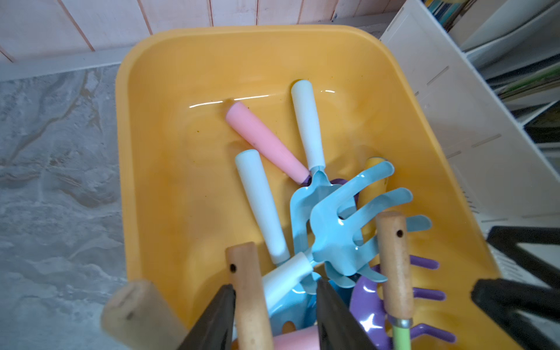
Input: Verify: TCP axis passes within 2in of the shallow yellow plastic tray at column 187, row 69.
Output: No.
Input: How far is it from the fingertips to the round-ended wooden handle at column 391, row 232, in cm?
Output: roughly 10cm
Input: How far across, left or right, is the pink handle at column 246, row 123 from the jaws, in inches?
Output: About 1in left, I think.
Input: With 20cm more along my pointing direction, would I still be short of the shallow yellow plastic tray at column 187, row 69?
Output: No.
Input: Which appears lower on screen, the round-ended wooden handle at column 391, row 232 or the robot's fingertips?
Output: In the picture, the robot's fingertips appear lower than the round-ended wooden handle at column 391, row 232.
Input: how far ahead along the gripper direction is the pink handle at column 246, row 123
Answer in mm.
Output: Still 120mm.
